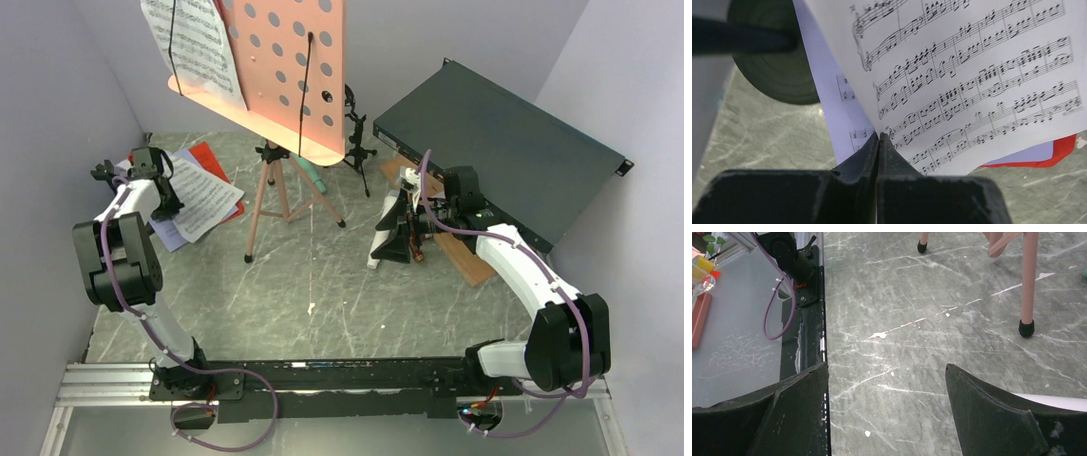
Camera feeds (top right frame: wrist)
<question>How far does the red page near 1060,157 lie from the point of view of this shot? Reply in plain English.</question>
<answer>From the viewpoint of this photo, the red page near 1060,157 is 19.7 centimetres away.</answer>
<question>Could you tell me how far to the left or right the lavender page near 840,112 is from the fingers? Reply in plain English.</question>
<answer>Compared with the fingertips, the lavender page near 840,112 sits off to the side by 3.8 centimetres left.</answer>
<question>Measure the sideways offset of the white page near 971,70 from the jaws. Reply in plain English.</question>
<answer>The side offset from the fingertips to the white page near 971,70 works out to 7.5 centimetres right.</answer>
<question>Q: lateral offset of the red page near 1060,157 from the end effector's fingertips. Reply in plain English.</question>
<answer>The left/right displacement of the red page near 1060,157 relative to the tool tip is 17.6 centimetres right.</answer>
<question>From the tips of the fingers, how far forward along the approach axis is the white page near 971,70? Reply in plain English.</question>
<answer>Along the gripper's pointing direction, the white page near 971,70 lies ahead of the fingertips by 5.4 centimetres.</answer>
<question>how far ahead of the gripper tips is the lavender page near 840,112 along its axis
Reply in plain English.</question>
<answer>The remaining forward travel before the fingers are even with the lavender page near 840,112 is 3.6 centimetres.</answer>
